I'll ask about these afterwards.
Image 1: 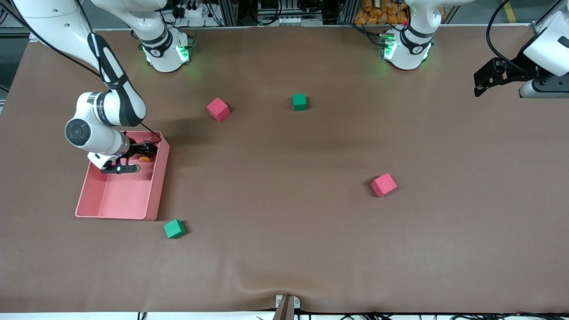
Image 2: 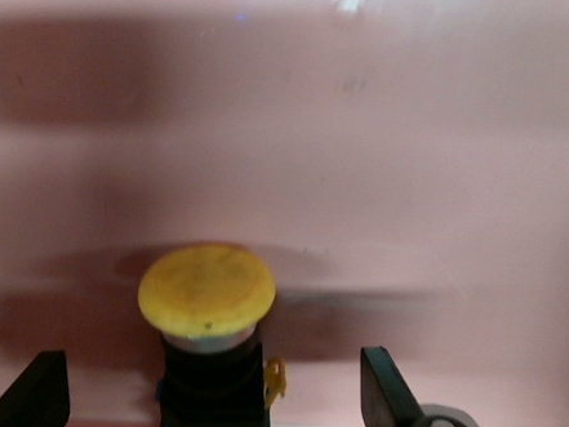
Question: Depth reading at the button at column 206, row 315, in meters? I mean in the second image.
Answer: 0.133

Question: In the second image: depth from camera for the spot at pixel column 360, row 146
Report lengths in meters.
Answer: 0.152

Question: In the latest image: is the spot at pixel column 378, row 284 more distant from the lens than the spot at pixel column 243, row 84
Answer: Yes.

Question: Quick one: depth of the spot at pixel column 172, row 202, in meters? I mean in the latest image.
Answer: 0.155

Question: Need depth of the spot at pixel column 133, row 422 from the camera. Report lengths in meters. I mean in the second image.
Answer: 0.188

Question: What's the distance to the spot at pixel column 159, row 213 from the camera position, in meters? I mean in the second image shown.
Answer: 0.157

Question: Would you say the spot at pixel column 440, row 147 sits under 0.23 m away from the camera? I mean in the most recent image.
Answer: Yes.

